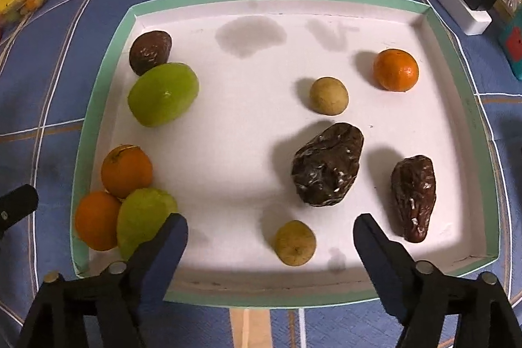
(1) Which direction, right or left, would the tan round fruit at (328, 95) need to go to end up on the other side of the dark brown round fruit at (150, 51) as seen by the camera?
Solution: left
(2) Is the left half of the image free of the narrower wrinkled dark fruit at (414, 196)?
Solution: yes
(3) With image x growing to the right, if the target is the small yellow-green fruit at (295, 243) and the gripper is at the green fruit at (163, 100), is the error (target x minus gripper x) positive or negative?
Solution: positive
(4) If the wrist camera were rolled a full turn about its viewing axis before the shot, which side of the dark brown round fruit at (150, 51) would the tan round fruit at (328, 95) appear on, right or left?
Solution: right
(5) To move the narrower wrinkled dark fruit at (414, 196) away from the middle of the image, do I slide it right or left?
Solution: right
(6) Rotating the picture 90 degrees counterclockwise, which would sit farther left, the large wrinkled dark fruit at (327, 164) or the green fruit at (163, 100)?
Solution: the green fruit
